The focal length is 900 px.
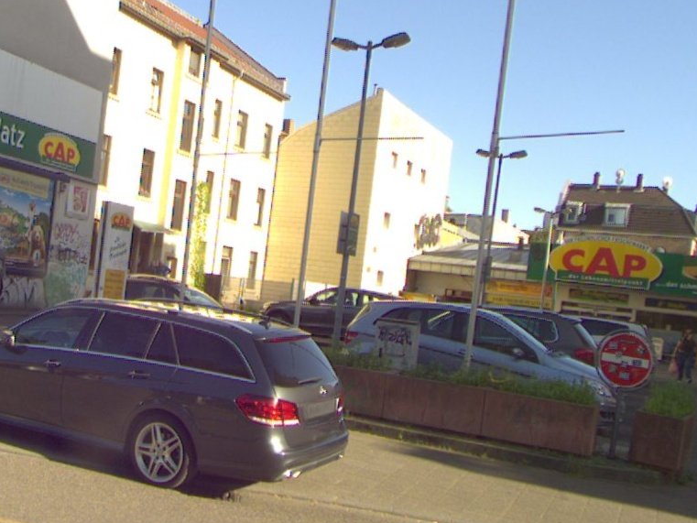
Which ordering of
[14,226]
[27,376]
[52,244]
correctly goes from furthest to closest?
[52,244], [14,226], [27,376]

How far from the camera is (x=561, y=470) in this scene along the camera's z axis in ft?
35.3

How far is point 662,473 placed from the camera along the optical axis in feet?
35.6

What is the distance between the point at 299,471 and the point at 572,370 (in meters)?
7.06

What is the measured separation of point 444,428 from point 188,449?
4632mm

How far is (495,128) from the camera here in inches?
486

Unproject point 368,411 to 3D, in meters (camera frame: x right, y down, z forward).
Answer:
(0.22, 1.84, 11.71)

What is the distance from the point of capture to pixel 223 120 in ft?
148

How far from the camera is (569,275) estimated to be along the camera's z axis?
172ft

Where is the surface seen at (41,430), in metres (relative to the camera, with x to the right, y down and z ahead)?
(-2.92, 1.57, 8.27)

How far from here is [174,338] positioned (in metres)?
7.86

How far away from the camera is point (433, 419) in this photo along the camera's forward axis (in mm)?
11432

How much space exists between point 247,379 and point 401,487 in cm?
236

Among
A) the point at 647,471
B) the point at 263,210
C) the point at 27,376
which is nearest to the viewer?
the point at 27,376

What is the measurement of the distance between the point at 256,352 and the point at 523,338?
23.5 feet

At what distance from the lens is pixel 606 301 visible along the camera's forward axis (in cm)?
5432

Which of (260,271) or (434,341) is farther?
(260,271)

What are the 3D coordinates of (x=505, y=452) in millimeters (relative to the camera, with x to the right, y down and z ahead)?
(1749, 2137, 10952)

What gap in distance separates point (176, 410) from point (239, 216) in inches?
1589

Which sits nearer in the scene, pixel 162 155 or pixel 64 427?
pixel 64 427

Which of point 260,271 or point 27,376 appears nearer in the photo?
point 27,376

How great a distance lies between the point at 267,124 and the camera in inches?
1961

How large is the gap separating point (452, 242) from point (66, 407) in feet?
191
